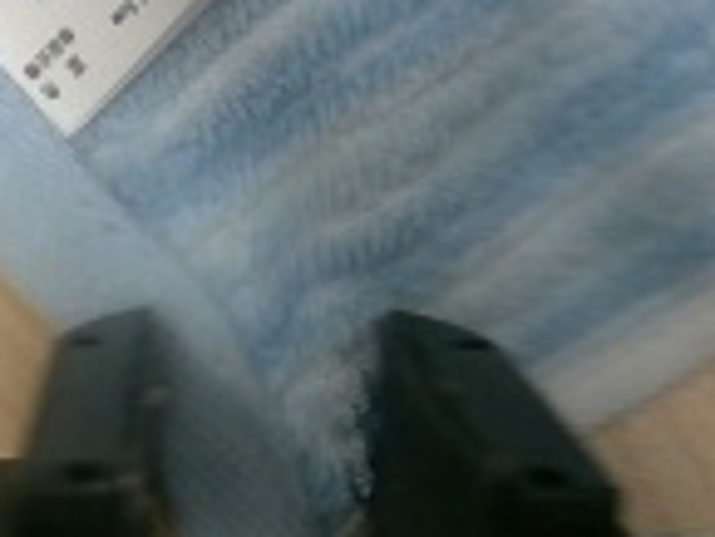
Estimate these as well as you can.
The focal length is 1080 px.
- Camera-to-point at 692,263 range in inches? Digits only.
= 4.7
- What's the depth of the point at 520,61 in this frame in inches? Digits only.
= 4.6
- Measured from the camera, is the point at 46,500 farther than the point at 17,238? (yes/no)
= No.
